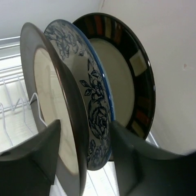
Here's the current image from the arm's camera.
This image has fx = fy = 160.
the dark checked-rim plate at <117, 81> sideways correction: Right 44 mm.
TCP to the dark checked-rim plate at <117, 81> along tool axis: 81 mm.
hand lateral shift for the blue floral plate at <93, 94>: Right 10 mm.
